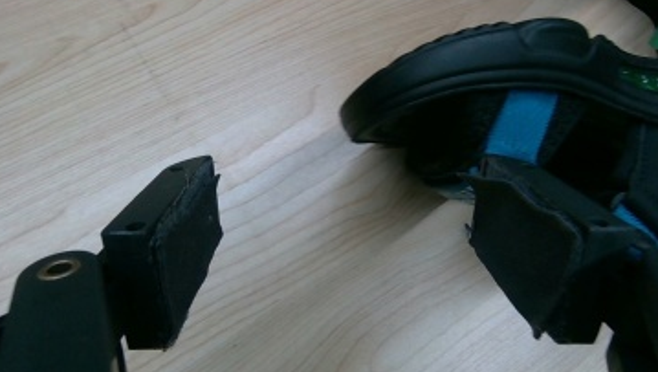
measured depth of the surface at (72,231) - 172 mm
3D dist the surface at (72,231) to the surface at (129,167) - 37 mm
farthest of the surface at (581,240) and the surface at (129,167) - the surface at (129,167)
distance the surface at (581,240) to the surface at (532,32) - 75 mm
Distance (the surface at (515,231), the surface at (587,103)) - 69 mm
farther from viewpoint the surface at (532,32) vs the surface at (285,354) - the surface at (285,354)
